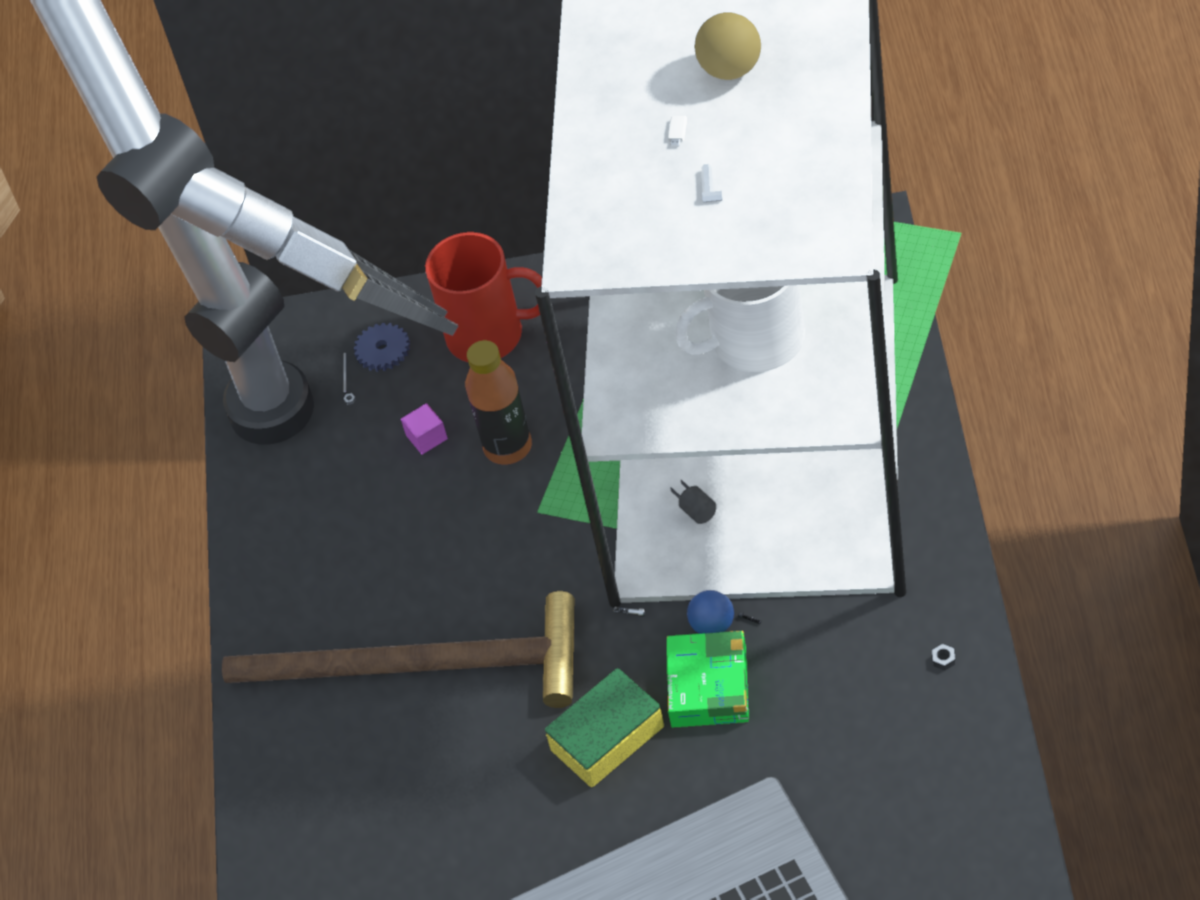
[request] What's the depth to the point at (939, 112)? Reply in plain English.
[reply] Roughly 3.84 metres from the viewpoint.
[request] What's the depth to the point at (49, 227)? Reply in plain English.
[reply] About 3.94 metres.
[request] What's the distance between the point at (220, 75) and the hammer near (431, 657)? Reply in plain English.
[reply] It's about 0.83 metres.
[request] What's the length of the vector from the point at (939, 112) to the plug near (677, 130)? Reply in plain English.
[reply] I'd say 1.60 metres.
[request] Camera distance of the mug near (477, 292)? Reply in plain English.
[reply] About 2.70 metres.
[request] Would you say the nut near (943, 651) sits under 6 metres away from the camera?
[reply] Yes
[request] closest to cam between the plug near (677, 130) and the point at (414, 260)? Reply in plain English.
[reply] The nearer one is the plug near (677, 130).
